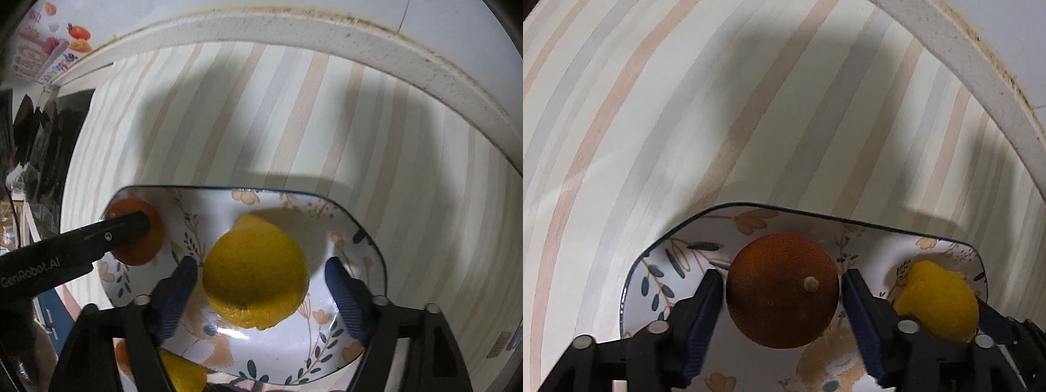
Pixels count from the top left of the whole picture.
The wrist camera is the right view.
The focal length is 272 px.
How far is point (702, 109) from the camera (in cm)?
14.8
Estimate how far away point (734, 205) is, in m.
0.128
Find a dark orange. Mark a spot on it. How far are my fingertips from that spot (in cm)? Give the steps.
Where the fingertips would meet: at (780, 274), depth ≈ 13.1 cm
Dark orange: at (781, 292), depth ≈ 10.3 cm
Forward = object depth - fingertip depth = 10.3 - 13.1 = -2.8 cm
Right of the fingertips ≈ 0.1 cm
Down from the fingertips ≈ 0.0 cm
Straight-line distance = √(forward² + right² + down²) = √((-2.8)² + 0.1² + 0.0²) = 2.8 cm
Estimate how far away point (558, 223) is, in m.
0.131
